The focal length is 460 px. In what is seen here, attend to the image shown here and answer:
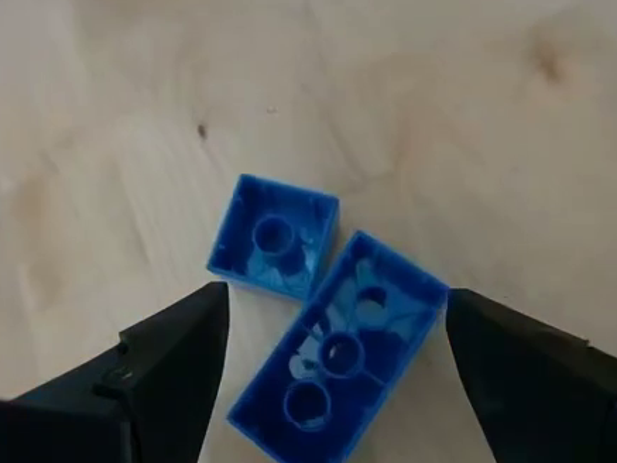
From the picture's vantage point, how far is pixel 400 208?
0.513 feet

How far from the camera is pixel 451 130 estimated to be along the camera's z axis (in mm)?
163

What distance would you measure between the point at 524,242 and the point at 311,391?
8.4 cm

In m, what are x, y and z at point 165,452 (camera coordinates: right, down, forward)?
(-0.022, 0.034, 0.070)

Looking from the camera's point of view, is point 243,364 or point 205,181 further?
point 205,181

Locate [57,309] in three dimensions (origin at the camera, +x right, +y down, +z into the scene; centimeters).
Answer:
(-8.7, 2.7, 15.7)

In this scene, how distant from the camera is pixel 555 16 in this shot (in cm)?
17.2

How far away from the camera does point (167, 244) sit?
0.526ft

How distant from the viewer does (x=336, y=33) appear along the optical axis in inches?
7.06

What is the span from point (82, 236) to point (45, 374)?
0.048 metres

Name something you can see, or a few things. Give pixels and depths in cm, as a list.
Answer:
- long blue block [335,359]: 12.7 cm
- small square blue block [271,235]: 13.8 cm

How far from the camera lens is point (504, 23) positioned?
0.569 feet

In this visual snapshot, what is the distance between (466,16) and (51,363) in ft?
0.646

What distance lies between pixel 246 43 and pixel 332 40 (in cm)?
3.4

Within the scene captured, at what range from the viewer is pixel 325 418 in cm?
12.3

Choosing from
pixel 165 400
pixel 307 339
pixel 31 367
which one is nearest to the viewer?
pixel 165 400

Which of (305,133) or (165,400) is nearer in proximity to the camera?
(165,400)

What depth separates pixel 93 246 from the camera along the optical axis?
0.534 feet
